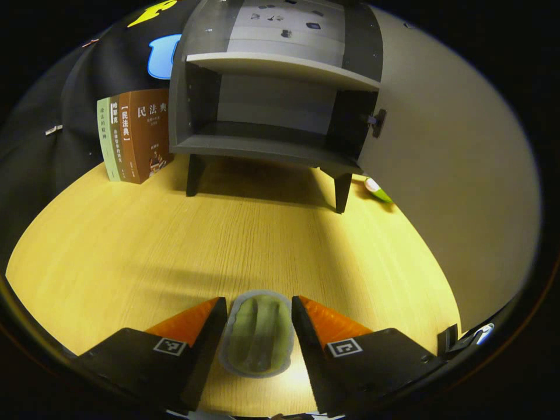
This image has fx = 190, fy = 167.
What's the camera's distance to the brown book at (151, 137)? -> 0.350 meters.
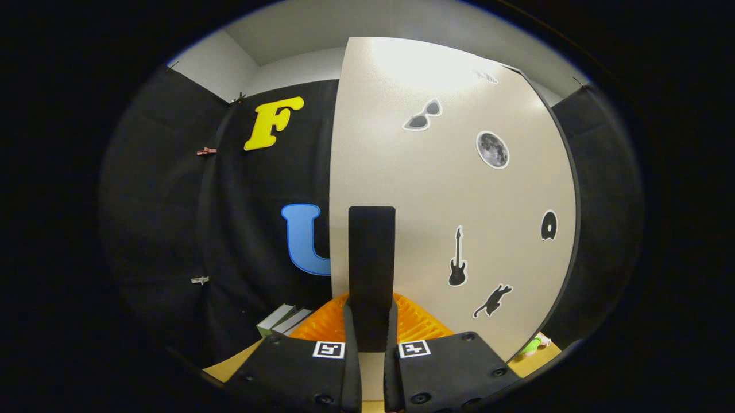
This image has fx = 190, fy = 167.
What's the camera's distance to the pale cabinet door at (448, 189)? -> 0.175 meters.
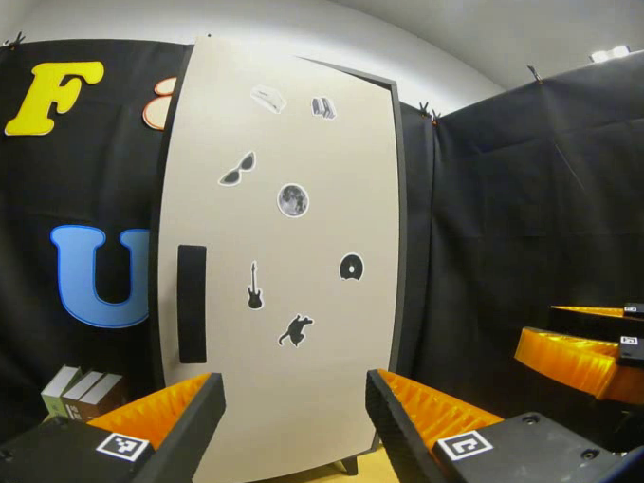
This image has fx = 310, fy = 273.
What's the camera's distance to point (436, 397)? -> 0.109 meters.
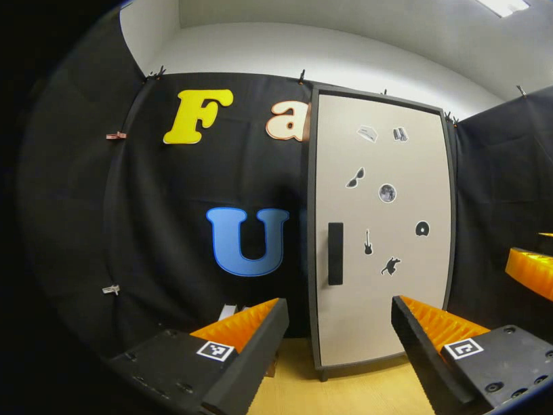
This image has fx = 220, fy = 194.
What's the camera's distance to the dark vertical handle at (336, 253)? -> 0.428 meters.
